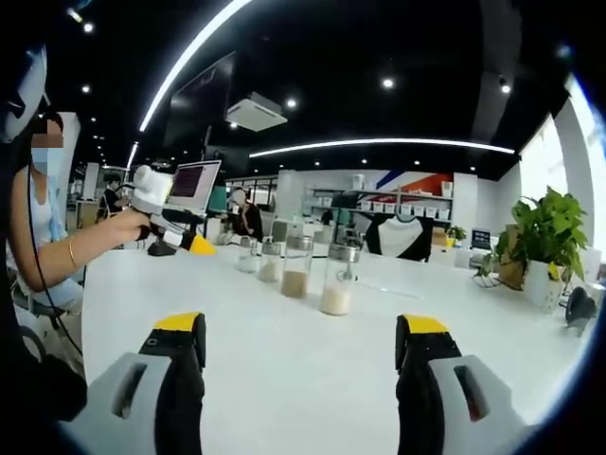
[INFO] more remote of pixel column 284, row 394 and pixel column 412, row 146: pixel column 412, row 146
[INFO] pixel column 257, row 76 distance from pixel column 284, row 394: 326.2 cm
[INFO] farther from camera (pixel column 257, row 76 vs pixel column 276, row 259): pixel column 257, row 76
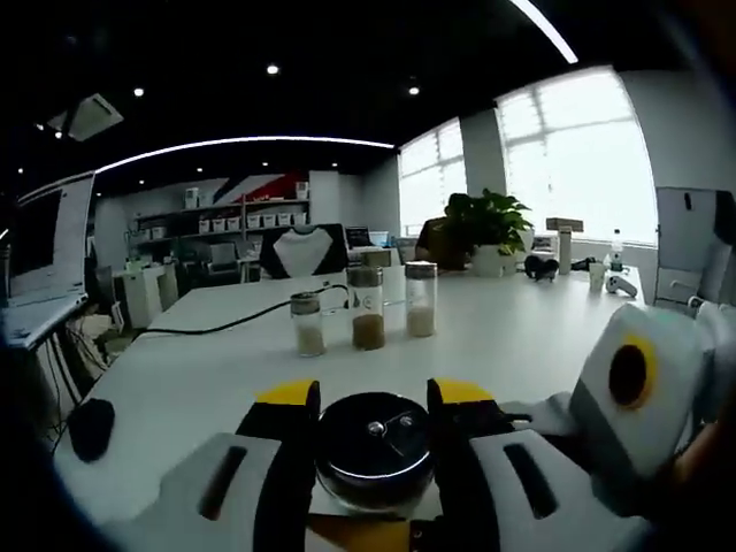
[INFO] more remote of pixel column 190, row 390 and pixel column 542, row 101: pixel column 542, row 101
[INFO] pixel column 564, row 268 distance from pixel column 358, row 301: 104.1 cm
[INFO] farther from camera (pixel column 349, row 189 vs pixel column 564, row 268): pixel column 349, row 189
